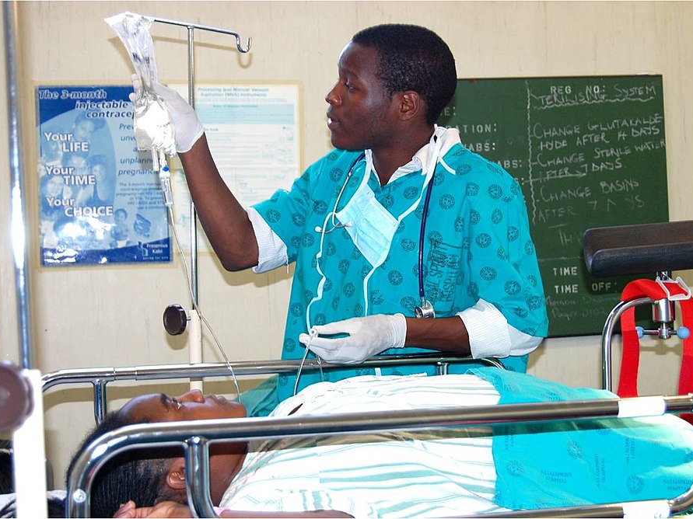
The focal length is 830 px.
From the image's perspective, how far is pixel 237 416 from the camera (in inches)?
64.1

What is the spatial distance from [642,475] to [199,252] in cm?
235

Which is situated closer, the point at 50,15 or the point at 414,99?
the point at 414,99

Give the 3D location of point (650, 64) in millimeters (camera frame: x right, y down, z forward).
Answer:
(1386, -891, 3768)

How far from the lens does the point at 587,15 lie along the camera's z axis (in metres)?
3.71

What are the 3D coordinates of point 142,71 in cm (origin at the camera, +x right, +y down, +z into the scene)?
(-44, -41, 179)

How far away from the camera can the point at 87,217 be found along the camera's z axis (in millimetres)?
3420

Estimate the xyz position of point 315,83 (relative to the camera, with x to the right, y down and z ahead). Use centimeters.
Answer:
(-13, -75, 353)

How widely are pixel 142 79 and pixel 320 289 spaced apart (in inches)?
27.1

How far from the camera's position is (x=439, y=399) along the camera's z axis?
154 cm

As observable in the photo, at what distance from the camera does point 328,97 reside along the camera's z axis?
206 centimetres

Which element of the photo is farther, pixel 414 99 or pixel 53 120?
pixel 53 120

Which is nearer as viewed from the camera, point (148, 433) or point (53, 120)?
point (148, 433)

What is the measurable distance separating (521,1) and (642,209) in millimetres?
1077

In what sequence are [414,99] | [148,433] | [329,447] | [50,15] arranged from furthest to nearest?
[50,15] > [414,99] > [329,447] > [148,433]

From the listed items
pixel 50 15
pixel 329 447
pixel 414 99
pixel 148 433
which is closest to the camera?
pixel 148 433

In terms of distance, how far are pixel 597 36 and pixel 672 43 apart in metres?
0.37

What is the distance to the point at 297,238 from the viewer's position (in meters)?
2.24

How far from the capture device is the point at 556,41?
3.69 metres

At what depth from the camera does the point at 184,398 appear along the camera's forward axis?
1.65 meters

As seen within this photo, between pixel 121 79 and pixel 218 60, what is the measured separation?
401 millimetres

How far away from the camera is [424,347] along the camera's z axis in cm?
194

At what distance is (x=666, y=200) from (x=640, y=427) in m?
2.48
